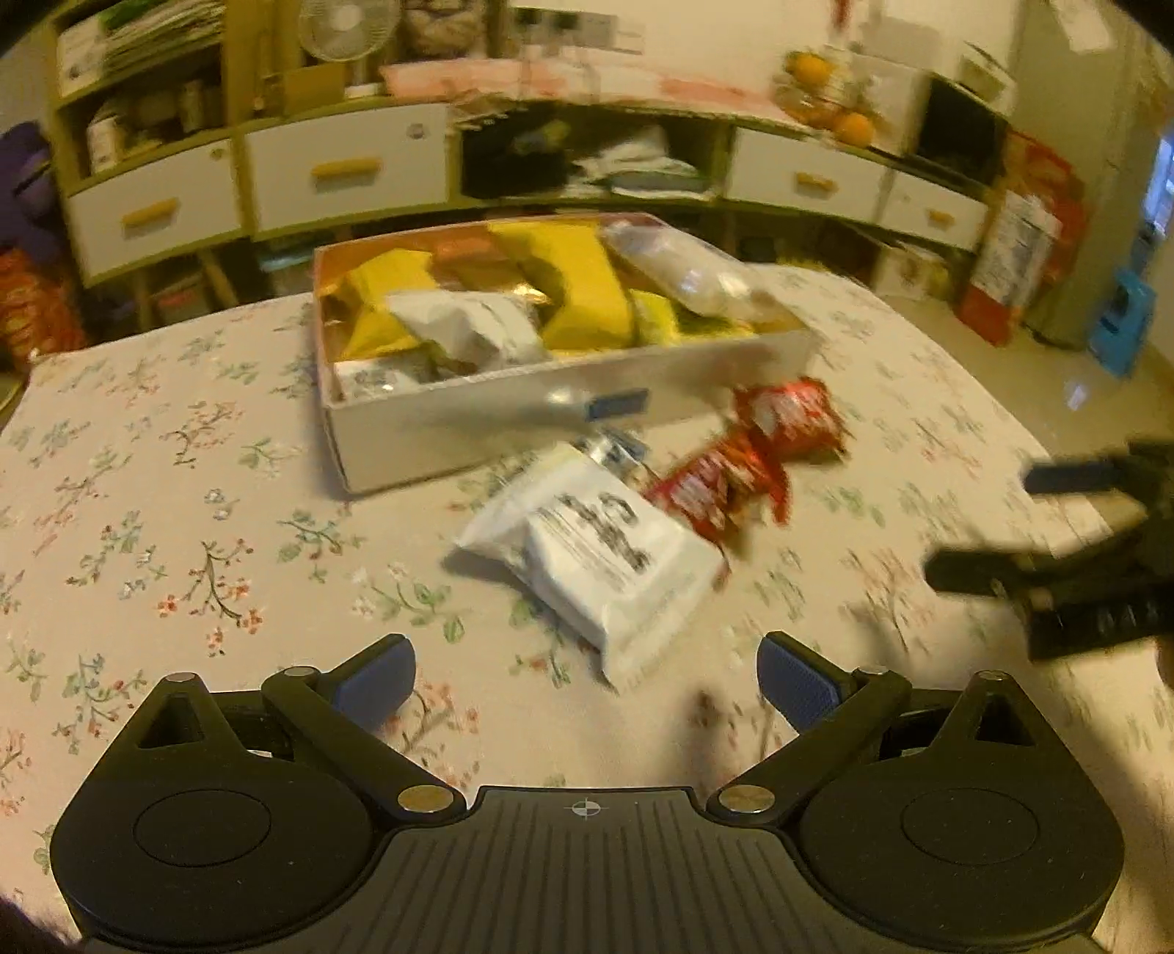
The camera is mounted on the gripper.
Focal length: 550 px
white box (x, y) ... 469,434
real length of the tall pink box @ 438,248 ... not visible
crumpled red pack position in the image ... 712,483
estimated width of the white pack @ 602,557 ... 5.1 centimetres
